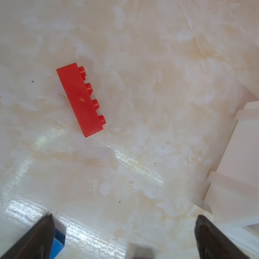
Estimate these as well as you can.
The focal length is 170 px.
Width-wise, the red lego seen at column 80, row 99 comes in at 20 mm.
